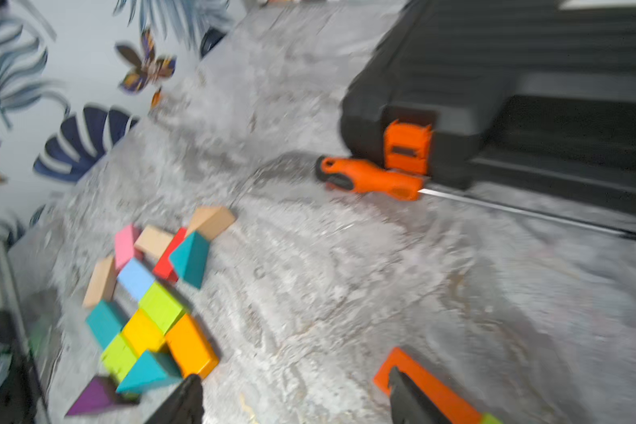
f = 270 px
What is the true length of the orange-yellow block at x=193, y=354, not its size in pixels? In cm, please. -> 5.9
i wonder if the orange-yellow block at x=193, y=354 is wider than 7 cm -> nope
